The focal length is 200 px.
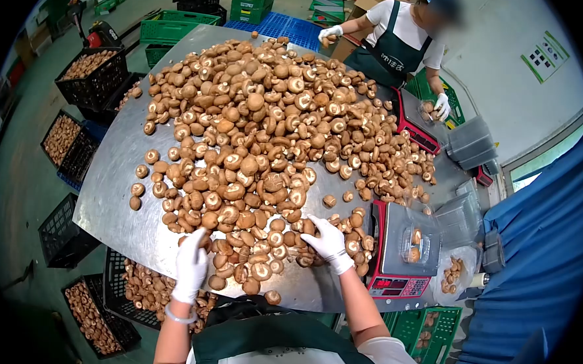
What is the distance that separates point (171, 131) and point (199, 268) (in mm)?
452

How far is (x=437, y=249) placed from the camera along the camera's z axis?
56.5 cm

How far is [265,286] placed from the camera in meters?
0.50

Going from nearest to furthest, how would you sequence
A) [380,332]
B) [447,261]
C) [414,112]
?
[380,332], [447,261], [414,112]

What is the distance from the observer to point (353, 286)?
39.4 centimetres

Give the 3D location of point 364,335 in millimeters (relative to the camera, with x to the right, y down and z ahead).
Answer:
(156, 327, 318)

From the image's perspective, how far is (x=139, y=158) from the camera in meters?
0.51

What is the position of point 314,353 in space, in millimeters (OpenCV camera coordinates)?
(30, 226, 195)

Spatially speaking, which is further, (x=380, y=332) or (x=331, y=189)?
(x=331, y=189)

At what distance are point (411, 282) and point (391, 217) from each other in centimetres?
26.9

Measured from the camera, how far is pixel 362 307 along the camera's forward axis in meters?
0.37

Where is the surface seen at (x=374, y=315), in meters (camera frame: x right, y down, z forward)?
(0.188, 0.303, 0.356)

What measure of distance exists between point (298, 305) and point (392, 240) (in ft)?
1.09

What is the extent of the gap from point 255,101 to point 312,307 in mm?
611

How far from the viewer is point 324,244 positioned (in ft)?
1.49

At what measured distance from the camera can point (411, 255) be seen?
0.49 metres

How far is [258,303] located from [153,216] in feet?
1.24

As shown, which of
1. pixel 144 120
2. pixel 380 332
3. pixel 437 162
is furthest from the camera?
pixel 437 162

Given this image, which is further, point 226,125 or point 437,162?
point 437,162

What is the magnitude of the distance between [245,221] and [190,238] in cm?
14.3

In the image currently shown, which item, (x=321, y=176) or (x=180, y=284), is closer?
(x=180, y=284)

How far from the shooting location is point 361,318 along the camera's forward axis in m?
0.35

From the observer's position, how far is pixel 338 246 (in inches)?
18.08
